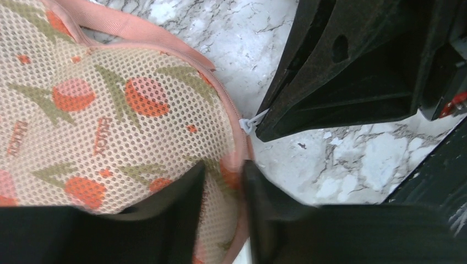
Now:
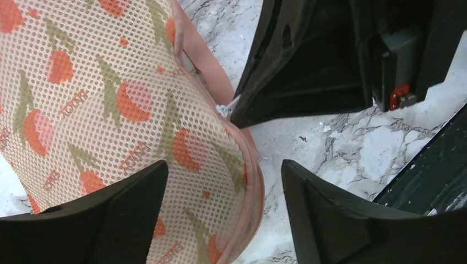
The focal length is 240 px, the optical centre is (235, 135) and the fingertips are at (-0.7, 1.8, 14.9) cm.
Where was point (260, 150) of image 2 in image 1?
[256, 158]
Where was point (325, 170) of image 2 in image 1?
[325, 179]
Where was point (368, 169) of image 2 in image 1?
[369, 177]
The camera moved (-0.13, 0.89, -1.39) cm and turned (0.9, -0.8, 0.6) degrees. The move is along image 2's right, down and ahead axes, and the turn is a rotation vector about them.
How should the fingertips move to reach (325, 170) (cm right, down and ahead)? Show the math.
In image 1: (325, 179)
Lens distortion: small
With the camera's turn undone = (325, 179) rotated by (-0.9, 0.8, -0.6) degrees = (330, 182)
Disparity in y = 182 - 170 = 12 px
Pixels from centre = 182 - 135 = 47 px
Depth = (focal length · move down - pixels from centre · move ahead) / disparity = (240 · 0.89 - 47 · (-1.39)) / 12 = (213.6 - (-65.33)) / 12 = 278.93 / 12 = 23.2 cm
Right of the camera = (x - centre x) · depth / focal length = (325 - 235) · 23.2 / 240 = 8.7 cm
Down from the camera = (y - centre y) · depth / focal length = (170 - 135) · 23.2 / 240 = 3.4 cm
From the fingertips = (right, down, depth) - fingertips = (8.7, 3.4, 23.2) - (-0.7, 1.8, 14.9) = (9.4, 1.6, 8.3) cm
Between the fingers? no
